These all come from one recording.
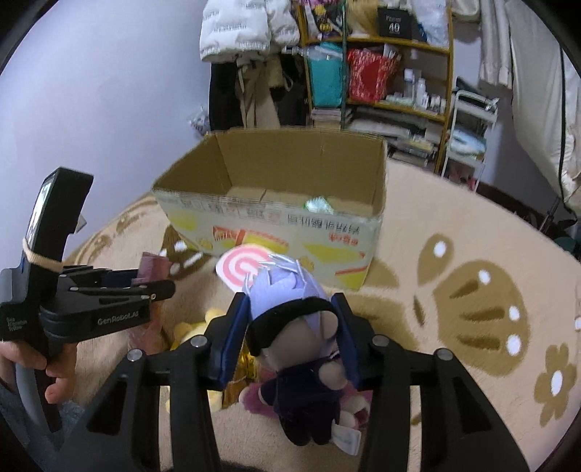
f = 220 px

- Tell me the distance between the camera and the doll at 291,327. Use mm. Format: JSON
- {"result_mm": 90}
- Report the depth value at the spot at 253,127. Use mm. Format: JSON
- {"result_mm": 1119}
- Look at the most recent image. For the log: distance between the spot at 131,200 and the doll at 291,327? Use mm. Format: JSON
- {"result_mm": 1345}
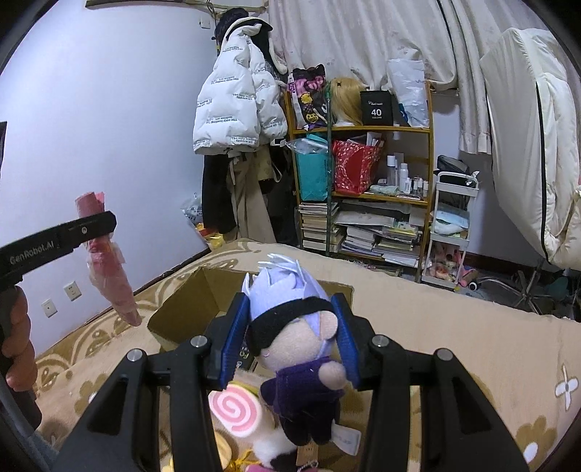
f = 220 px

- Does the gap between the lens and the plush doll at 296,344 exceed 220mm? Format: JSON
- {"result": false}
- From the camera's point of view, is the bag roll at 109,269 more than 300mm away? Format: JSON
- {"result": false}
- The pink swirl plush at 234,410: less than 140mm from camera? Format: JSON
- {"result": false}
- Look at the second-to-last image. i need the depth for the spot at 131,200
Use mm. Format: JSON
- {"result_mm": 1045}
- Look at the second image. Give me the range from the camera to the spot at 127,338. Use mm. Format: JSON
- {"result_mm": 343}
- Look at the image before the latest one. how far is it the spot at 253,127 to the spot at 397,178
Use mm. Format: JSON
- {"result_mm": 990}
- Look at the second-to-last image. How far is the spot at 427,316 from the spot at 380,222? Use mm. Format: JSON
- {"result_mm": 132}
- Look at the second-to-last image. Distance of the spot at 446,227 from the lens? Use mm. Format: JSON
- {"result_mm": 278}
